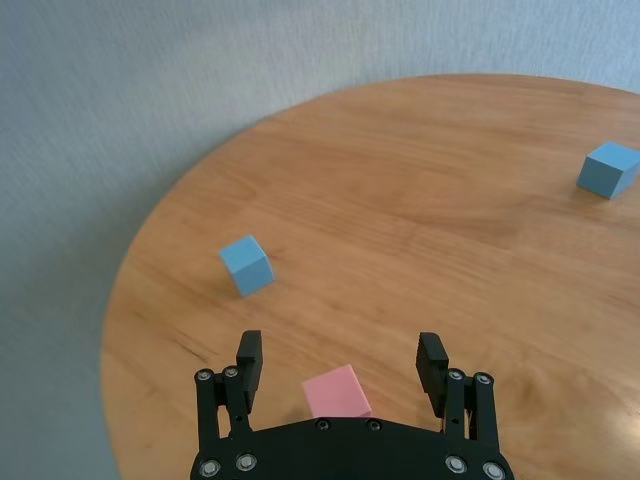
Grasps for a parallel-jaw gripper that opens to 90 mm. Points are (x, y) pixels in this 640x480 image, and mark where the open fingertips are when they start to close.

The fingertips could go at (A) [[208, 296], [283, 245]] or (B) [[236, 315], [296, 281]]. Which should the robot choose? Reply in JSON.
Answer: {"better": "A", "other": "misses"}

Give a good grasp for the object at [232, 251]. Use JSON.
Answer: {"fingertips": [[220, 288], [277, 257]]}

